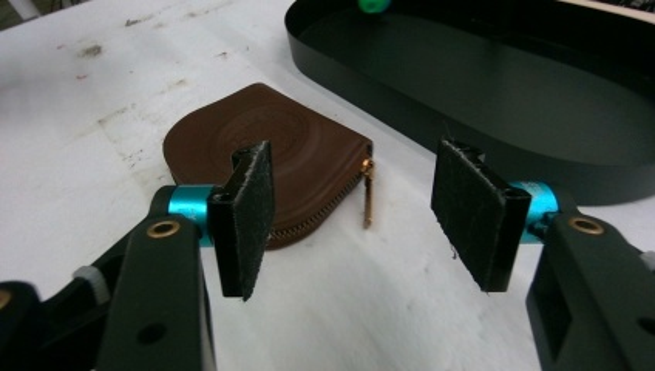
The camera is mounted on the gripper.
### Looking at this photo, what's the depth of point x=215, y=277?
around 161 millimetres

### Estimate how far point x=144, y=325 lies from point x=292, y=340 in the physical scene.
around 98 millimetres

### I want to know how far point x=640, y=183 is from point x=108, y=61.
around 421 millimetres

### Is the distance from the camera to point x=144, y=325 smaller than the distance from the camera to point x=108, y=61?
yes

### Give the depth of point x=417, y=190 relative to the camera.
around 180 millimetres

